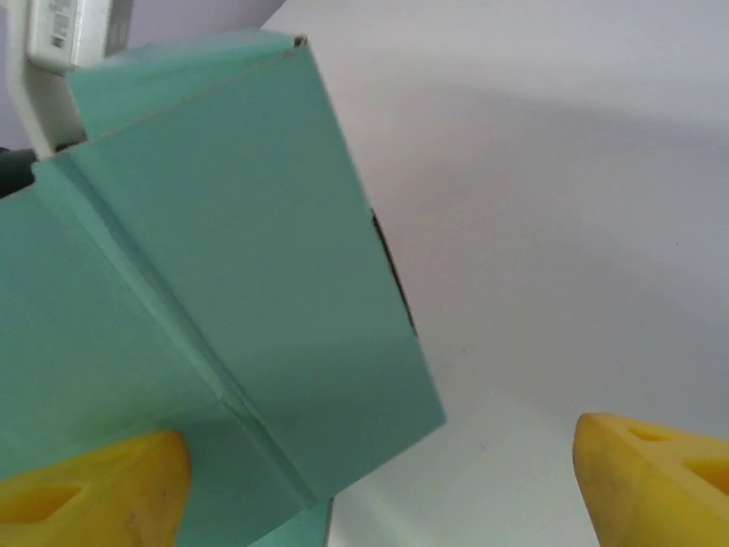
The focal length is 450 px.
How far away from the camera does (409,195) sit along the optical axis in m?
0.346

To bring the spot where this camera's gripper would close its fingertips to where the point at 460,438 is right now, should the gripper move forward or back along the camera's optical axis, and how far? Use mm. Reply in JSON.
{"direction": "forward", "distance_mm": 145}

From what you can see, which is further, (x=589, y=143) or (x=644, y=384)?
(x=589, y=143)

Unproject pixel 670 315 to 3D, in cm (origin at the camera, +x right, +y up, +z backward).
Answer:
(15.3, -2.1, -22.2)

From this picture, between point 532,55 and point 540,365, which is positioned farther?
point 532,55

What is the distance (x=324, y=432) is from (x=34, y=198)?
2.97 inches

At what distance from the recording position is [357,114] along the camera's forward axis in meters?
0.432

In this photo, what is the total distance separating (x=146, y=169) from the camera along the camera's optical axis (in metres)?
0.077

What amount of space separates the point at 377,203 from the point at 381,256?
0.873 ft

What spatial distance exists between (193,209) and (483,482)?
20.5 cm

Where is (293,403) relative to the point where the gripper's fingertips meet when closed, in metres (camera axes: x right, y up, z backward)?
(-0.018, 0.006, -0.008)

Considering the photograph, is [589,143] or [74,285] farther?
[589,143]

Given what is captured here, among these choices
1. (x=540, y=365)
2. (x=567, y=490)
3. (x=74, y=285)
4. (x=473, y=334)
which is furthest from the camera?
(x=473, y=334)

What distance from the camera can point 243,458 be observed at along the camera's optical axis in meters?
0.101

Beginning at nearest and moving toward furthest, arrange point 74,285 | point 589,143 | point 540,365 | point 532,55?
point 74,285
point 540,365
point 589,143
point 532,55

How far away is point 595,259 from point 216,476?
0.760 ft

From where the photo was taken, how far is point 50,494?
0.073m

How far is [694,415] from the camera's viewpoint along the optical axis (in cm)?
19.7

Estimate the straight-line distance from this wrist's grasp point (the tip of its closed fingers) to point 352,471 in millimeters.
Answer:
25

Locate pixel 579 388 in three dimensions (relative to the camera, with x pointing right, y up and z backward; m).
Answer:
(0.108, -0.058, -0.224)

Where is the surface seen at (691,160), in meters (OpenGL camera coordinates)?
(0.189, 0.066, -0.256)

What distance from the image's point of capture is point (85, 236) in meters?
0.077

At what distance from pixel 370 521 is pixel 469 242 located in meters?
0.179

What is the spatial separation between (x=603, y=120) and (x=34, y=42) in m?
0.310

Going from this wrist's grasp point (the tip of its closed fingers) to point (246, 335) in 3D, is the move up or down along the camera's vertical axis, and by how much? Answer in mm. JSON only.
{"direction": "up", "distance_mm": 23}

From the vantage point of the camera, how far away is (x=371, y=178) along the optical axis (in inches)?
14.83

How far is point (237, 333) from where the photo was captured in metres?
0.092
